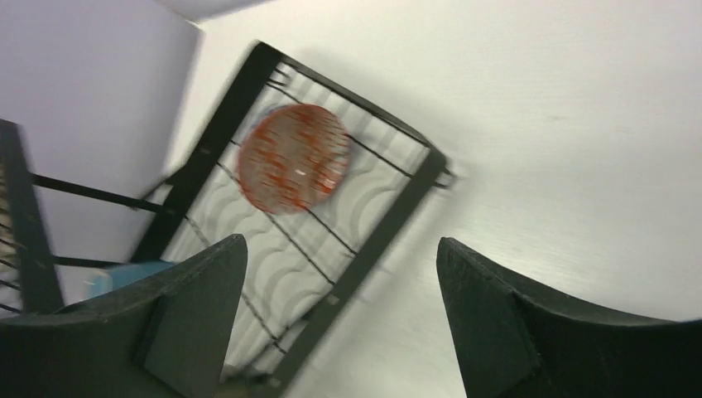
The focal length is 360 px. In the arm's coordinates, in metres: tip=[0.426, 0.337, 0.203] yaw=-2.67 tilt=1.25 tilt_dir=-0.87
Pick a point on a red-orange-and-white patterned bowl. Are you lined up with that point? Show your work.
Red-orange-and-white patterned bowl: at (293, 152)
Going straight down, the gripper lands at: (472, 277)
Offset right in the image ≈ -0.137 m
Offset up in the image ≈ 0.118 m
Image right, in the arm's axes = (cos(yaw), sin(yaw)) = (cos(-2.67), sin(-2.67)) = (-0.891, -0.454)
Image up, in the arm's axes = (-sin(yaw), cos(yaw)) = (0.454, -0.891)
Move = offset right * image right + offset up * image up = -0.137 * (-0.891, -0.454) + 0.118 * (0.454, -0.891) = (0.176, -0.043) m
New position = tip + move = (0.426, 0.337) + (0.176, -0.043) = (0.602, 0.294) m
Distance to move = sqrt(0.176^2 + (-0.043)^2) = 0.181 m
Lined up (within 0.02 m)? 0.181 >= 0.02, so no
